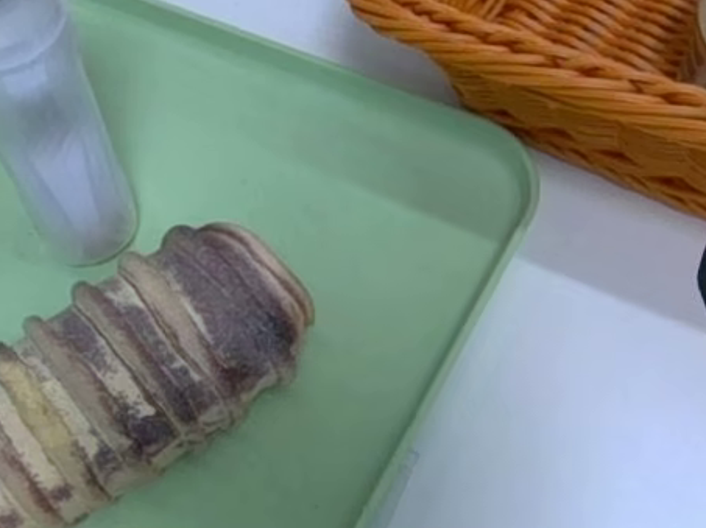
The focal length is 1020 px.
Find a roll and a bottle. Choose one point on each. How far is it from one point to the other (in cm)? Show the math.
Roll: pixel (94, 401), depth ≈ 31.3 cm
Bottle: pixel (13, 66), depth ≈ 28.9 cm
Gap across the image ≈ 10.0 cm
Depth gap = 31.3 - 28.9 = 2.4 cm
Straight-line distance = √(gap across the image² + depth gap²) = √(10.0² + 2.4²) = 10.3 cm
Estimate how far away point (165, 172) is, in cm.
40.4
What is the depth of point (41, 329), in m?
0.329
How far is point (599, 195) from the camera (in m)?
0.375
